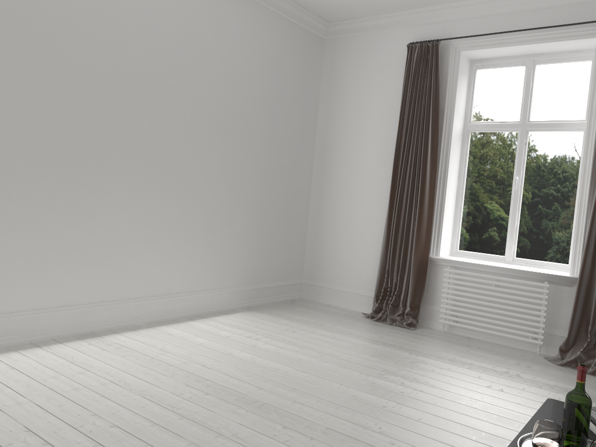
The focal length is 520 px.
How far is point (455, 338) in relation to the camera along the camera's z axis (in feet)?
15.0

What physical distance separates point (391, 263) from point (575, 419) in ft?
10.8

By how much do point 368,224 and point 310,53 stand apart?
1930 millimetres

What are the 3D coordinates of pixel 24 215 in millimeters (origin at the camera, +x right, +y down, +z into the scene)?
(-1744, -54, 3294)

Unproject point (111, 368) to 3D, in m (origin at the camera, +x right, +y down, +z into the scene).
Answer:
(-1.10, 0.86, 3.05)

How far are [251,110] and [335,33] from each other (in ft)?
4.88

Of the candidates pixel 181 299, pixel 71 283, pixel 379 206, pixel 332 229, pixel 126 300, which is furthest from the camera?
pixel 332 229

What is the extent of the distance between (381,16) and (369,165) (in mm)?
1494

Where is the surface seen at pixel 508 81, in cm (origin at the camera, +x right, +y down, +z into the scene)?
(199, -134, 486)

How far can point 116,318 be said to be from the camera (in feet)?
12.8

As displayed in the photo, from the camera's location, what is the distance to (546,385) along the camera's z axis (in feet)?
11.4

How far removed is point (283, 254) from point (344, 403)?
276 cm

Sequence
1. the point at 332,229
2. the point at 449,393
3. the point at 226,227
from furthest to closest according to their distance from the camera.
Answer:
the point at 332,229, the point at 226,227, the point at 449,393

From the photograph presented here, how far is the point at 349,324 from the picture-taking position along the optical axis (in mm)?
4731

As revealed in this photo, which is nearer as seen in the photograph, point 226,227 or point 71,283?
point 71,283

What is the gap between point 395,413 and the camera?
276 centimetres

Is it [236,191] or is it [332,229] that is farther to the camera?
[332,229]

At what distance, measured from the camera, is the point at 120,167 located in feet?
12.5

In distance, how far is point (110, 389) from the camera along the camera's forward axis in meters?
2.74

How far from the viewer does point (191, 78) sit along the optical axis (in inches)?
168

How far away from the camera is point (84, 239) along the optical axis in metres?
3.64

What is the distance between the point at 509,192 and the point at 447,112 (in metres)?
0.95

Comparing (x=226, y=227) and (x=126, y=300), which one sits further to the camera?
(x=226, y=227)
